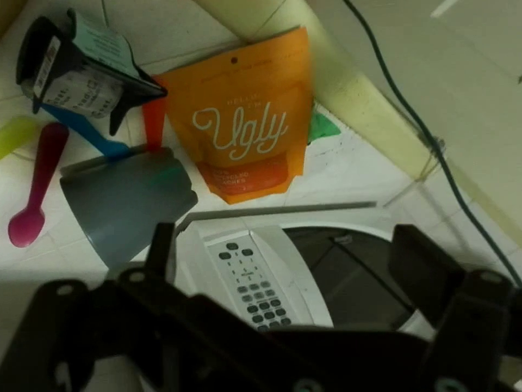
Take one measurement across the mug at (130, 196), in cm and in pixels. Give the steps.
True span ≈ 9.9 cm
Opposite edges: (79, 224), (184, 167)
Apparent span = √((184 − 79)² + (224 − 167)²) = 119 px
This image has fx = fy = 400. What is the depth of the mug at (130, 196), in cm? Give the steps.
Distance = focal length × true span / apparent span = 400 × 9.9 / 119 = 33.3 cm
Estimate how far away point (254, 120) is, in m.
0.374
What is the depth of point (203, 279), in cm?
47.1
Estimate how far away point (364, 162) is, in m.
0.612
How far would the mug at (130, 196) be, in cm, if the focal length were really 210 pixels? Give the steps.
Distance = focal length × true span / apparent span = 210 × 9.9 / 119 = 17.5 cm
